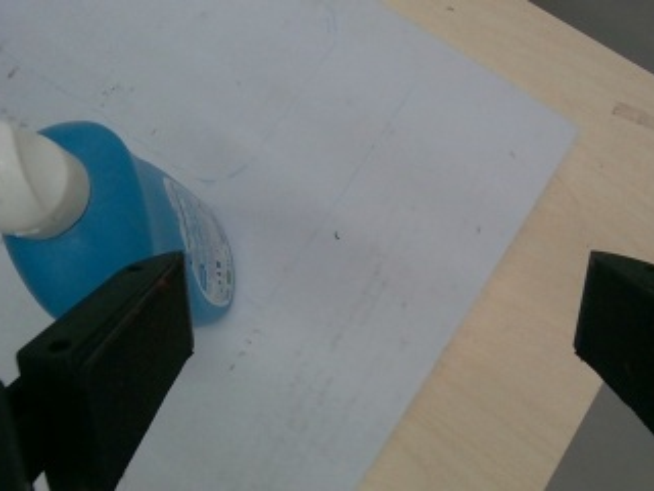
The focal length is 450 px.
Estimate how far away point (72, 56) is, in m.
0.349
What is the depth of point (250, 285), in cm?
32.2
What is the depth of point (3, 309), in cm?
31.5
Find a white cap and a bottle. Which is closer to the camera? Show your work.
White cap: pixel (27, 179), depth ~ 13.3 cm
Bottle: pixel (86, 209), depth ~ 16.0 cm
Comparison: 13.3 < 16.0
Closer: white cap
